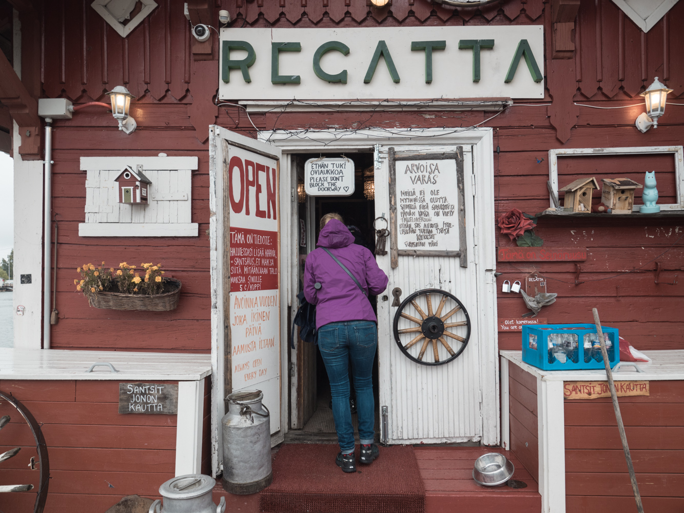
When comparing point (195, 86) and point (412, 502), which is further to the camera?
point (195, 86)

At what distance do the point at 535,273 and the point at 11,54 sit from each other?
5.64m

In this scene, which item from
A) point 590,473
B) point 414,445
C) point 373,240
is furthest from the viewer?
point 373,240

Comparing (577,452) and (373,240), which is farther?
(373,240)

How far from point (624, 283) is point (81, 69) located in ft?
16.9

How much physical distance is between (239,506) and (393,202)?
8.35ft

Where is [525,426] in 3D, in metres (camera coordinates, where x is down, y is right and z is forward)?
(1.25, 1.35, 3.07)

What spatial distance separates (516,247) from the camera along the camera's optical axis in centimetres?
358

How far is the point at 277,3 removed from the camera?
3.68 metres

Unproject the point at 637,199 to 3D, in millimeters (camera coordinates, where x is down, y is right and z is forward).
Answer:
(-487, 2532, 3570)

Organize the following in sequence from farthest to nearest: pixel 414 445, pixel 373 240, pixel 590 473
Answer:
pixel 373 240 > pixel 414 445 > pixel 590 473

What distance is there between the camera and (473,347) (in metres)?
3.54

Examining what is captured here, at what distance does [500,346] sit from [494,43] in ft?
8.59

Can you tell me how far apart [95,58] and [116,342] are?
101 inches

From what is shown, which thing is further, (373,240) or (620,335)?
(373,240)

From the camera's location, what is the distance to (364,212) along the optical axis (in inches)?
258

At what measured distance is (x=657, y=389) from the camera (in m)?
2.73

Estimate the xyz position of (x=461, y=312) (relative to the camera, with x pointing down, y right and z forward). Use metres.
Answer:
(0.48, 1.01, 3.53)

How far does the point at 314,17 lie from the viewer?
367 centimetres

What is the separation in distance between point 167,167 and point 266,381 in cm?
205

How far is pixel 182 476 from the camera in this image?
231 cm

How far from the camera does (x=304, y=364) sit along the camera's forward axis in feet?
12.9

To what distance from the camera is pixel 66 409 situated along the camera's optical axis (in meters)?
2.84
